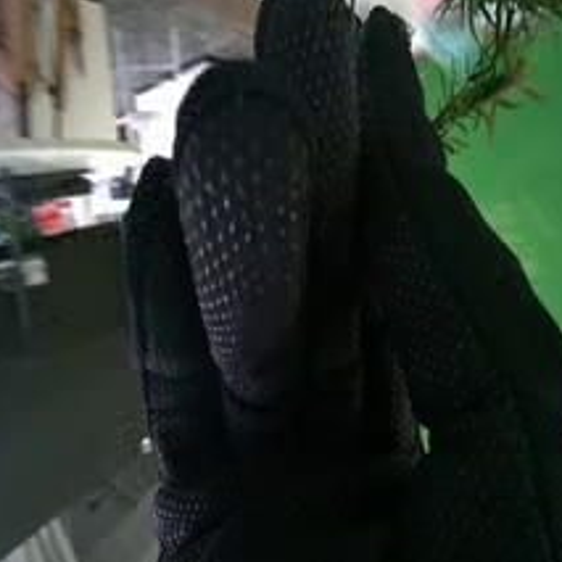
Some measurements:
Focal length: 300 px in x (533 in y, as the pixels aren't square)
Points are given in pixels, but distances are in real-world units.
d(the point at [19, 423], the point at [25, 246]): 213 mm
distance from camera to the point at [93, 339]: 732 mm
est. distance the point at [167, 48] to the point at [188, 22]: 394 mm
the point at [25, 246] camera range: 598 mm
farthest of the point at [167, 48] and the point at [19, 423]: the point at [167, 48]
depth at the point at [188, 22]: 2405 mm
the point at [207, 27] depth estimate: 2534 mm
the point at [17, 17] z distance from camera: 546 mm
